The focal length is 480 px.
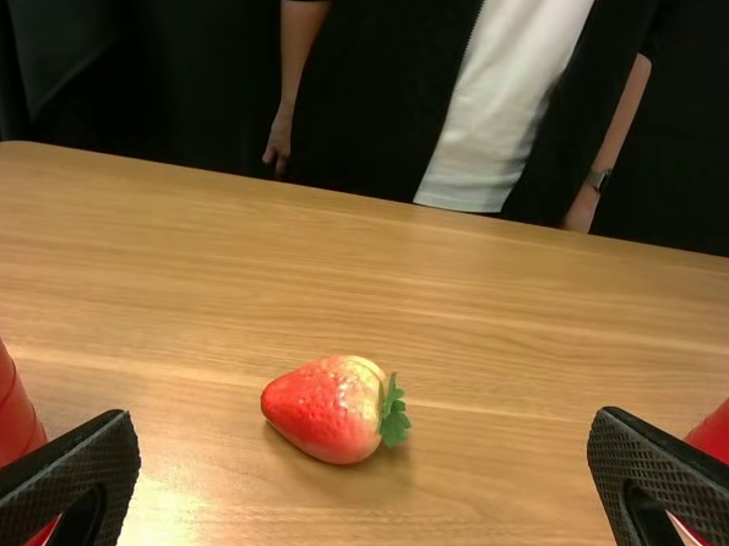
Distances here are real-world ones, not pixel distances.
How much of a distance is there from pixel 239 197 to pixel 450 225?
0.253 meters

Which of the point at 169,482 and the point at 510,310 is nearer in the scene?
the point at 169,482

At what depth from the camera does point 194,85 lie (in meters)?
0.612

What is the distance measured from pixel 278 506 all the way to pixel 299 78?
1.747 feet

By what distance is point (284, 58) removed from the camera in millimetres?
608

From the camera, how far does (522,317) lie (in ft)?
1.434

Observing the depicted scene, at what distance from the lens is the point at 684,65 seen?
682mm

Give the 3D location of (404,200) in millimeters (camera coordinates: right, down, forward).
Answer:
(56, -102, 671)

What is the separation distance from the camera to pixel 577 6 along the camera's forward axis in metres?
0.558

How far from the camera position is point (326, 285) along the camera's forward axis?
0.422 meters

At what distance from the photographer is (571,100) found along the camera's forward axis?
1.998 feet

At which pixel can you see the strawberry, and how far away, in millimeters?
[332, 408], 247 millimeters

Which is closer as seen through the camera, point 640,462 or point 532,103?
point 640,462

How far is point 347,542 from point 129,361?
0.175m

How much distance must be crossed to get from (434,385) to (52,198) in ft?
1.325

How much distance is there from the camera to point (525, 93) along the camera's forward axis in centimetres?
59.9

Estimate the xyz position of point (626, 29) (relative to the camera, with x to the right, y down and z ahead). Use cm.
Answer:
(31.5, -29.2, 57.3)

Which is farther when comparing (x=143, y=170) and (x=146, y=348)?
(x=143, y=170)
